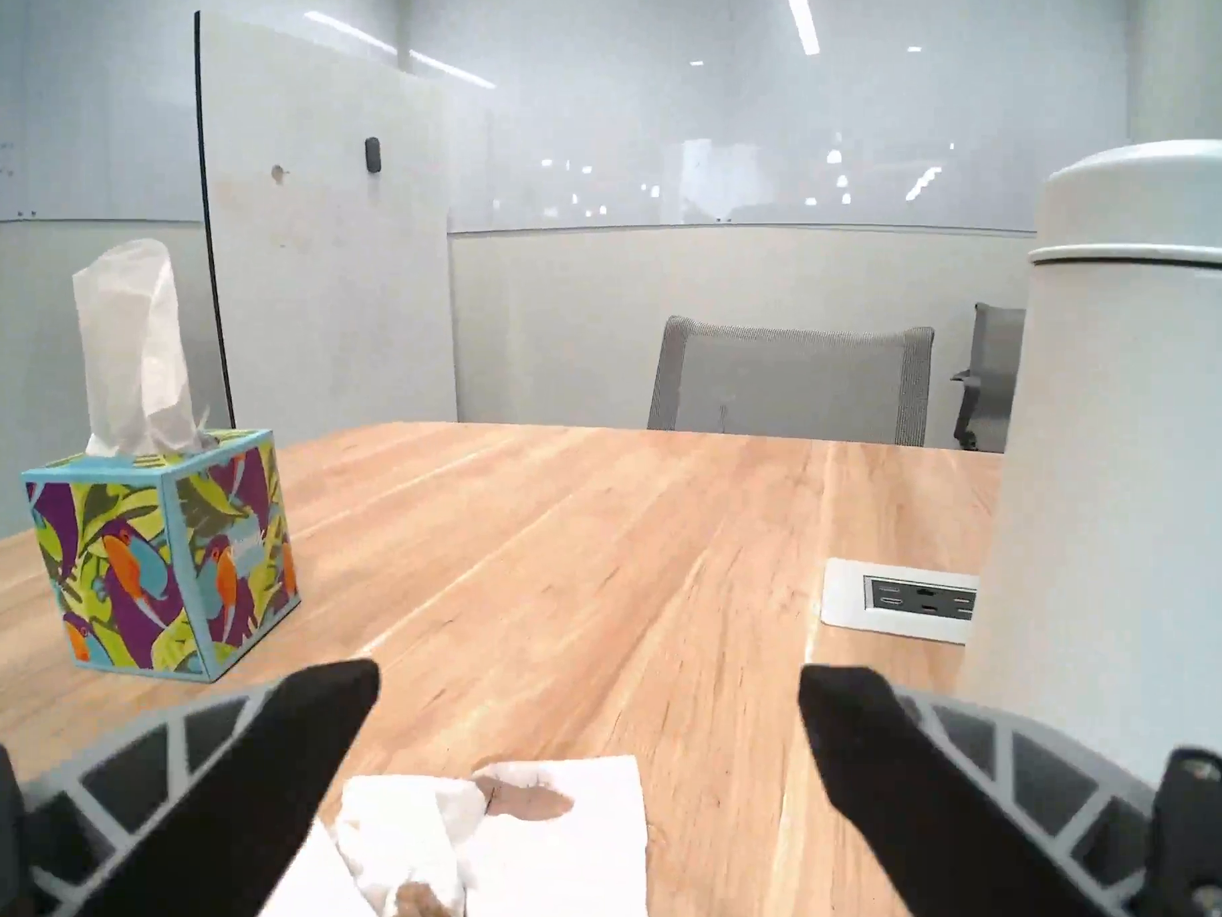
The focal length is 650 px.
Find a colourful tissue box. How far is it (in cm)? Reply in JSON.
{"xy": [164, 552], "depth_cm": 33.9}
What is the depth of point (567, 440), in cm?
98.7
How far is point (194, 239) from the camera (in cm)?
202.9
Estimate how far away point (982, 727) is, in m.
0.077
